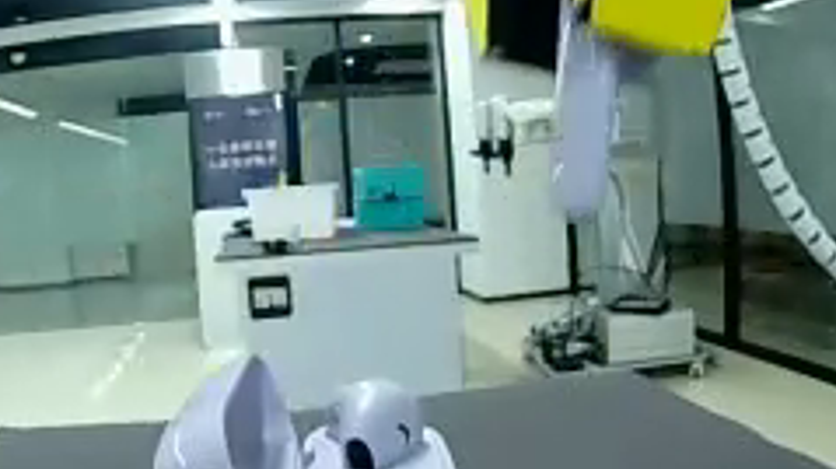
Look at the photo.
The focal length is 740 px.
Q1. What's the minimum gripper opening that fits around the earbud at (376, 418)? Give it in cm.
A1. approximately 1.4 centimeters

